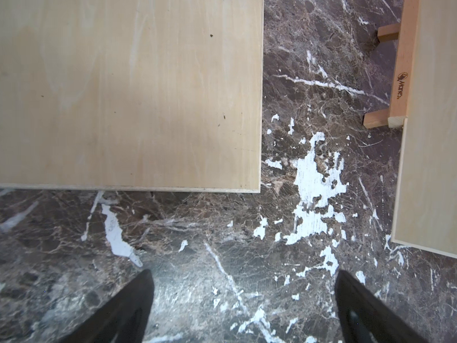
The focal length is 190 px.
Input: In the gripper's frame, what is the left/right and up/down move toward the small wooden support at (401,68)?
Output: right 0.218 m; up 0.087 m
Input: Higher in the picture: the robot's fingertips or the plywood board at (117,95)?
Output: the plywood board at (117,95)
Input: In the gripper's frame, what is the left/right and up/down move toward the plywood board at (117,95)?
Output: left 0.097 m; up 0.070 m
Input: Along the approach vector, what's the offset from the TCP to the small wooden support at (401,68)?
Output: around 0.234 m
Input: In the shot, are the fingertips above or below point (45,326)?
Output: above
